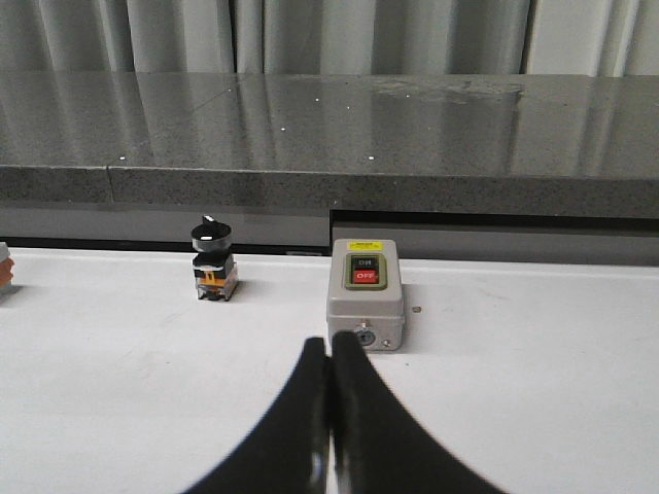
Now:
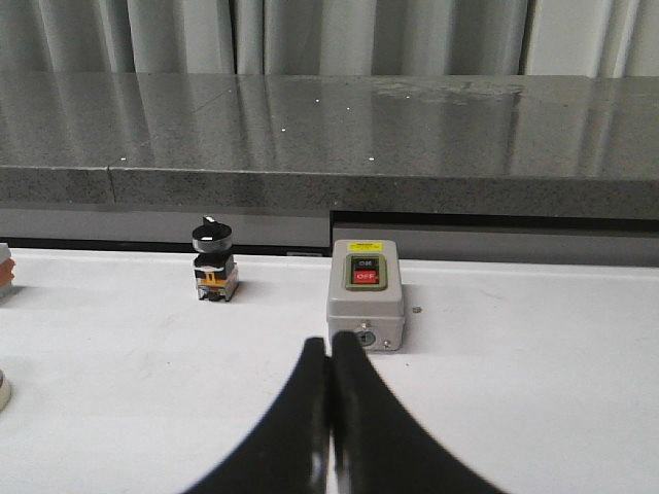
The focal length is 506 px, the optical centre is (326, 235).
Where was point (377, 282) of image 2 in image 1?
[377, 281]
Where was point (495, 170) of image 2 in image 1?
[496, 169]
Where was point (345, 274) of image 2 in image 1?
[345, 273]
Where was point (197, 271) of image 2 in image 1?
[196, 270]
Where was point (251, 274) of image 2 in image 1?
[251, 273]
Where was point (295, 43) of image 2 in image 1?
[294, 43]
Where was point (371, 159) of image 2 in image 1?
[370, 158]
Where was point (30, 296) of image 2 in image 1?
[29, 296]
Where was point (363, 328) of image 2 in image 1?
[363, 328]
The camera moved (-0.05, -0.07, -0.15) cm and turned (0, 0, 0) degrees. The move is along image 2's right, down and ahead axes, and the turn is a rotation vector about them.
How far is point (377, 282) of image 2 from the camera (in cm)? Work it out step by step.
Same point in image 1: (377, 281)
Lens distortion: small
Without the rotation = (377, 281) rotated by (0, 0, 0) degrees = (377, 281)
Disparity in y = 281 - 282 = -1 px, too small to triangulate
Depth ≈ 39.3 cm
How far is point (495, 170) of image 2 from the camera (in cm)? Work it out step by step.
Same point in image 1: (496, 169)
Lens distortion: small
Without the rotation = (496, 169) rotated by (0, 0, 0) degrees = (496, 169)
Disparity in x = 496 - 495 = 1 px, too small to triangulate
Depth ≈ 49.5 cm
